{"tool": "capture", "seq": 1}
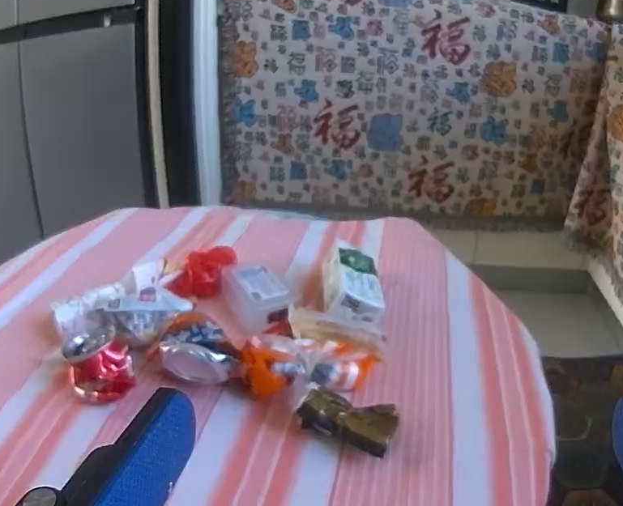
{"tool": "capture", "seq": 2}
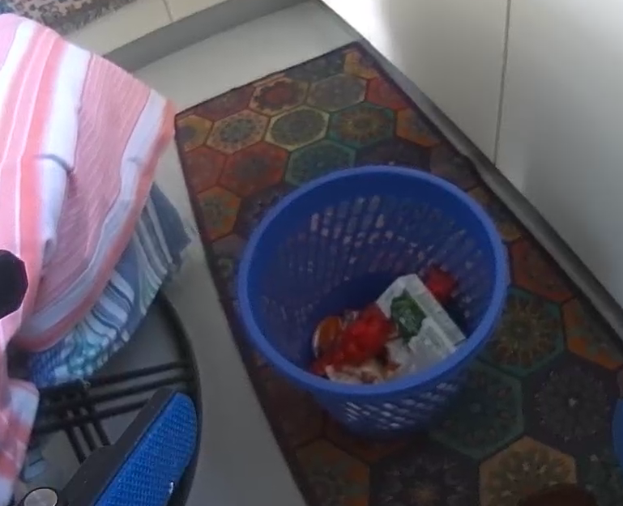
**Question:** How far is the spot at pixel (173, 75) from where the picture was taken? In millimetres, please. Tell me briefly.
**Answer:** It's about 1156 mm away.

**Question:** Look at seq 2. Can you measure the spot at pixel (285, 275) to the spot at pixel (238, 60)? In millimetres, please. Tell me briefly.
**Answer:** Looks like 771 mm.

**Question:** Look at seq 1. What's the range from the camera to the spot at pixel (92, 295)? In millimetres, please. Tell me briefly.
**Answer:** The spot at pixel (92, 295) sits about 444 mm away.

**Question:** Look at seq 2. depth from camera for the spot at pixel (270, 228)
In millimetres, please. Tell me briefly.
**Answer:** The depth is 493 mm.

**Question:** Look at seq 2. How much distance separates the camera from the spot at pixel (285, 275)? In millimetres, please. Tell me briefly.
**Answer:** About 553 mm from the camera.

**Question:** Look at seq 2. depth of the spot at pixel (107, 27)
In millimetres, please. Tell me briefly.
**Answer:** Its depth is about 1073 mm.

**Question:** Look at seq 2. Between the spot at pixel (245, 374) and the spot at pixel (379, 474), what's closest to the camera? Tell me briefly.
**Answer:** The spot at pixel (379, 474) is nearer the lens.

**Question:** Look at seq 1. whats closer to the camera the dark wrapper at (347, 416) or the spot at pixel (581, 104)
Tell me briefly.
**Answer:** The dark wrapper at (347, 416) is in front.

